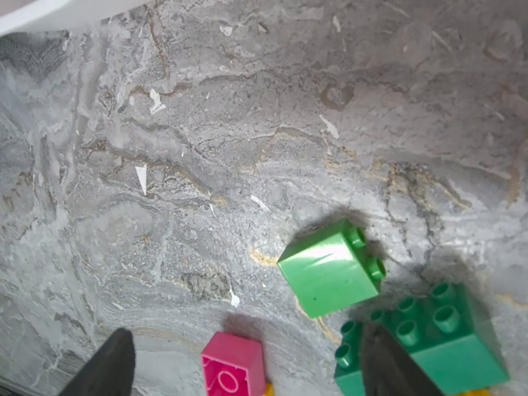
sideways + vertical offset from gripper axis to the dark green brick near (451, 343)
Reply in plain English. Move the gripper 7.8 centimeters right and 2.4 centimeters down.
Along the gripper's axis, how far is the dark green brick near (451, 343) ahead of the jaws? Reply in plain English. Roughly 1.6 centimeters ahead of the tips.
